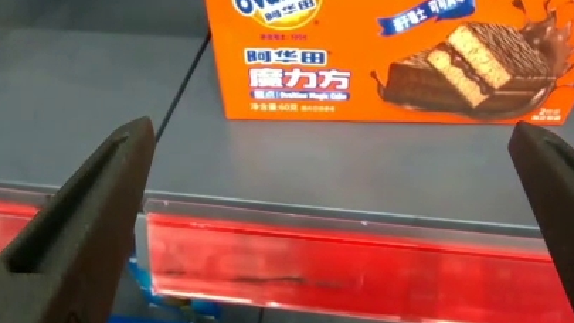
camera depth of the orange chocolate-wafer box at pixel x=418, y=7 (inches) ... 8.6
camera depth of the red price strip at pixel x=347, y=269 (inches) ... 9.0
camera depth of the surface at x=31, y=269 (inches) ... 3.1
camera depth of the surface at x=386, y=27 (inches) ... 9.0
